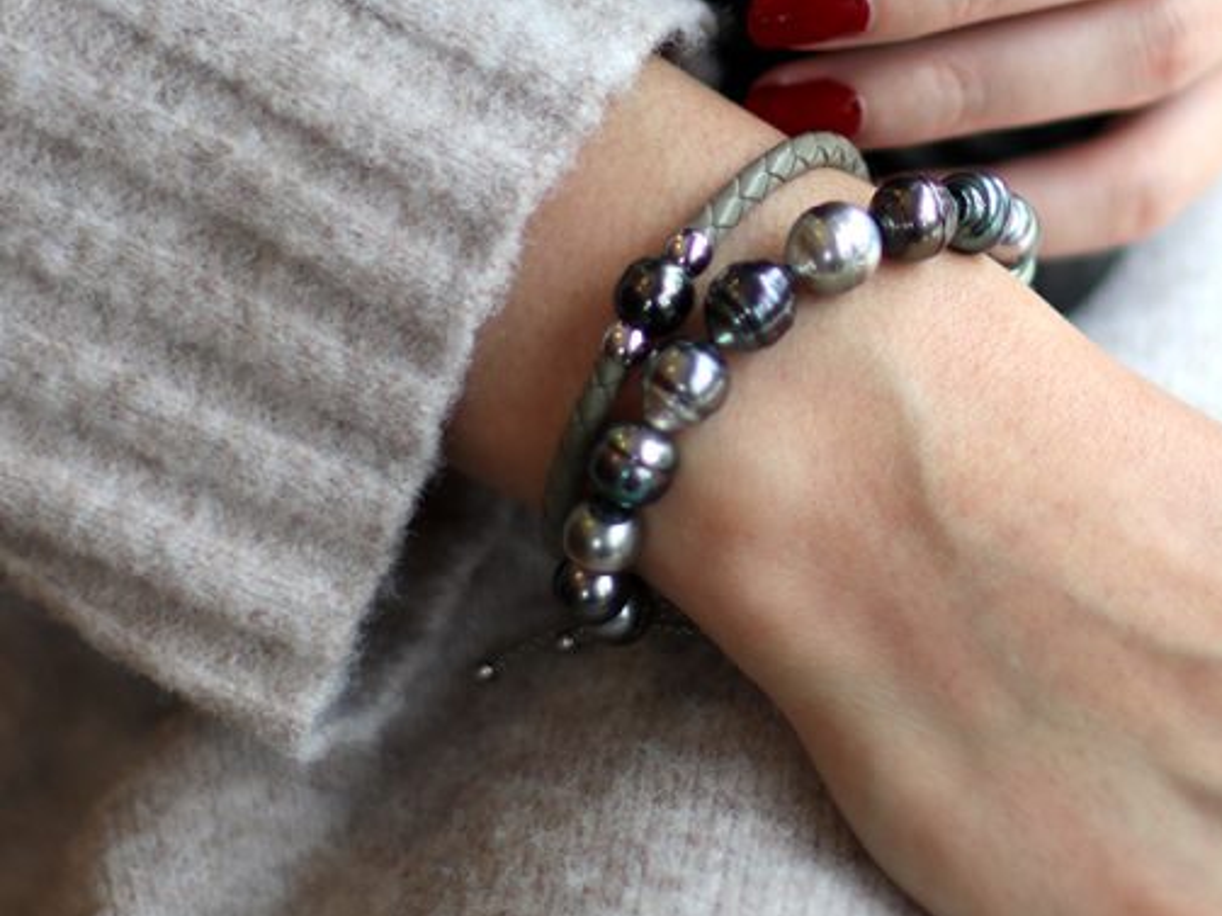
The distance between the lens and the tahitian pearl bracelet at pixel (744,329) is 13 in.
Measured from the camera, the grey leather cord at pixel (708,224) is 13 in away.
